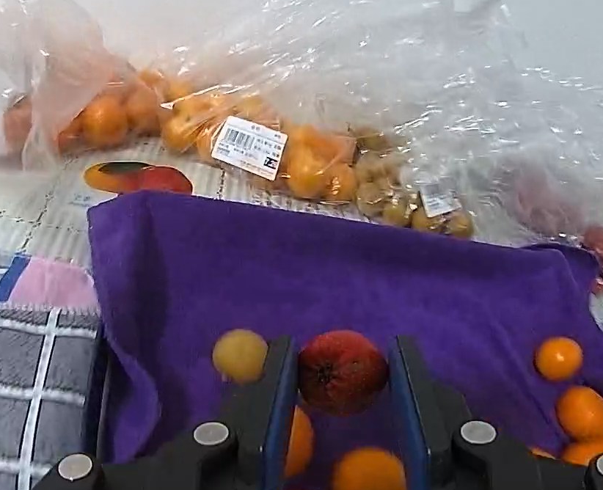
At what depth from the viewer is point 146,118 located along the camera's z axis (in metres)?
0.356

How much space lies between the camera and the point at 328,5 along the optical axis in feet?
1.018

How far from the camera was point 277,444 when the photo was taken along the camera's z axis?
0.273 feet

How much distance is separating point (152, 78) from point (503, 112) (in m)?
0.302

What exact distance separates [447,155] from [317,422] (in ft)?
0.788

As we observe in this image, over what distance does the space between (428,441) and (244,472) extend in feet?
0.112

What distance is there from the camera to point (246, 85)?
1.117ft

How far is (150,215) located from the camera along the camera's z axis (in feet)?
0.825

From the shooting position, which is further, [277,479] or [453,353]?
[453,353]

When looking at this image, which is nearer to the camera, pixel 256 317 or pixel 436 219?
pixel 256 317

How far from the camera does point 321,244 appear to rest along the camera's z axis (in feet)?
0.952

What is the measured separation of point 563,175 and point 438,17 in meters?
0.167

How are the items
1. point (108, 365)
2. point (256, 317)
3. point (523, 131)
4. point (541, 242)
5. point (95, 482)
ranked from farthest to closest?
1. point (541, 242)
2. point (523, 131)
3. point (256, 317)
4. point (108, 365)
5. point (95, 482)

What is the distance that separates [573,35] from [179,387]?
1.619 feet

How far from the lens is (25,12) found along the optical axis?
0.608 feet

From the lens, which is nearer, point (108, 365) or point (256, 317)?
point (108, 365)

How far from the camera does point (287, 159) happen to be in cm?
34.4

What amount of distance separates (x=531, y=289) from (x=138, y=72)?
0.385 m

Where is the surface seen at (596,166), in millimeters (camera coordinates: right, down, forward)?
(245, -65, 314)

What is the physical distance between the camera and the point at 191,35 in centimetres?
37.1

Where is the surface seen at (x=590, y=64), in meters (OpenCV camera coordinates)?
(0.326, -0.208, 0.408)

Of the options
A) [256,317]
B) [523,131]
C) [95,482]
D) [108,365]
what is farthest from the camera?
[523,131]

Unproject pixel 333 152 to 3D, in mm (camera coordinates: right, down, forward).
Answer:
(25, -75, 361)
